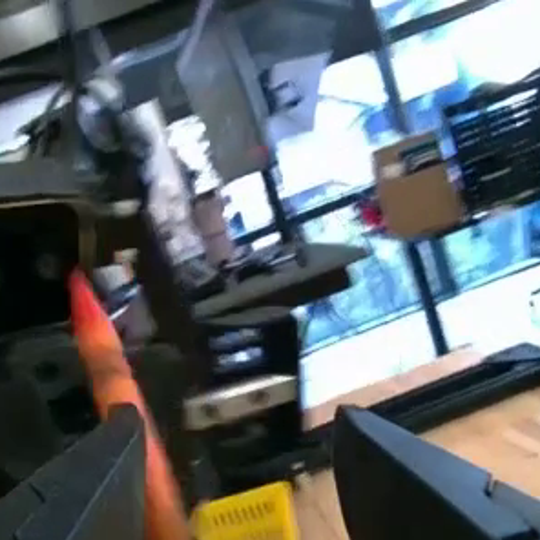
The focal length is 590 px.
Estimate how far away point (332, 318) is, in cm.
339.7
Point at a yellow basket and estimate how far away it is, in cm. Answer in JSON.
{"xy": [243, 522], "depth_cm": 54.7}
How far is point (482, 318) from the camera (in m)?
3.311
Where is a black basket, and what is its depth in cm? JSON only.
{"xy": [515, 130], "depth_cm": 213.4}
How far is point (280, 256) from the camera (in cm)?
123.2
